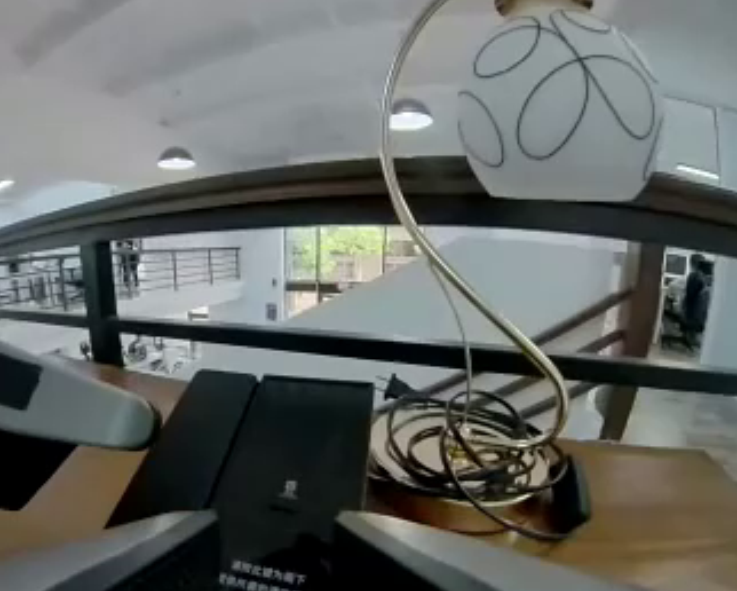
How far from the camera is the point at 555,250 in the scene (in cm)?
192.4

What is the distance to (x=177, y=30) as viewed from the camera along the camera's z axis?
3.513m

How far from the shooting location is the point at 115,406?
12.0cm

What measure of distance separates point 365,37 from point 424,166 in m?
5.061

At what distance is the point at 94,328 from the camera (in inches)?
22.68

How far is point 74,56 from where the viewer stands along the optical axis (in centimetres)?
321.7

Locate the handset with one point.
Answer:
[280,548]

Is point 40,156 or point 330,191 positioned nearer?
point 330,191

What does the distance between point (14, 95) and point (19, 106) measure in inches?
11.53

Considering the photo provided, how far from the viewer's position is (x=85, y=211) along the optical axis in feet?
1.664

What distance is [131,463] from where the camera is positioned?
25.1 centimetres

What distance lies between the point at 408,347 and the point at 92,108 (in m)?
6.717

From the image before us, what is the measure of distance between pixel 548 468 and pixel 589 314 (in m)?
1.943

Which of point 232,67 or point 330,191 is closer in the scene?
point 330,191

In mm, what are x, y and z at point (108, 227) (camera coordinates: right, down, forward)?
(-455, -139, 510)

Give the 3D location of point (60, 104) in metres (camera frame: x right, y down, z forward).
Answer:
(-4.546, -3.293, 3.826)

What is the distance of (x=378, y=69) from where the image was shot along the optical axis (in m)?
4.923

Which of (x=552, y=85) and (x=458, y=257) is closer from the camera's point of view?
(x=552, y=85)
